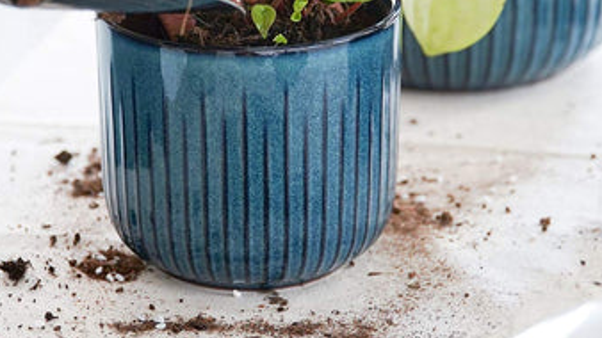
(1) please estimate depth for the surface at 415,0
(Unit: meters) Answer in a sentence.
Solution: The camera is separated from the surface at 415,0 by 1.081 m.
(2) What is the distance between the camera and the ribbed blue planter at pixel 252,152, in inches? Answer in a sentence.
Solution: The ribbed blue planter at pixel 252,152 lies at roughly 38.1 in from the camera.
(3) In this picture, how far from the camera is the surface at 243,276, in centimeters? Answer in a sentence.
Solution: The surface at 243,276 is at a depth of 98.9 cm.
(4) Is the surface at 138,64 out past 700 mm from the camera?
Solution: Yep.
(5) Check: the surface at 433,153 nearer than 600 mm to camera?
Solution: Nope.
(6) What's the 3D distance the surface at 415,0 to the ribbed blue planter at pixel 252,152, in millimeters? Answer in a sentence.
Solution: Measured point to point, the surface at 415,0 and the ribbed blue planter at pixel 252,152 are 155 mm apart.
